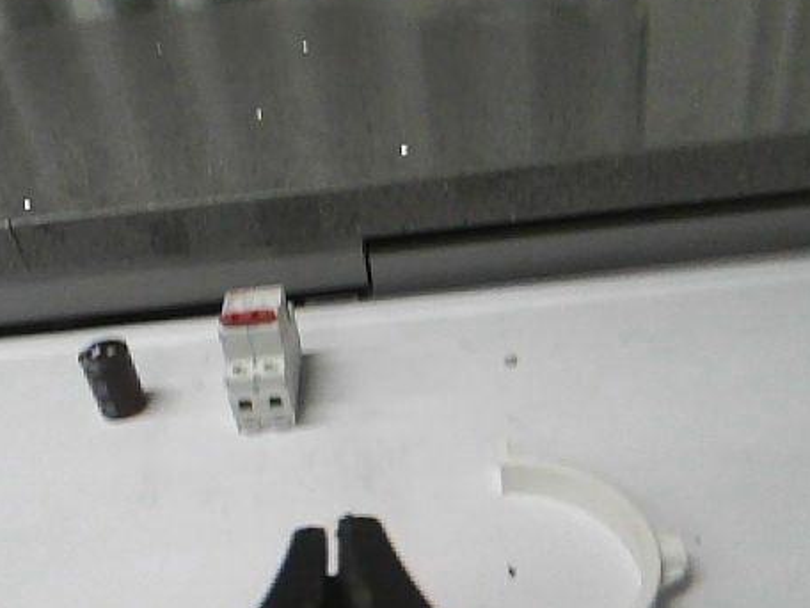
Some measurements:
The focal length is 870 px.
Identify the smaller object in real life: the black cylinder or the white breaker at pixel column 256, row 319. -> The black cylinder.
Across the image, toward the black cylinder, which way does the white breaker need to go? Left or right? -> Left.
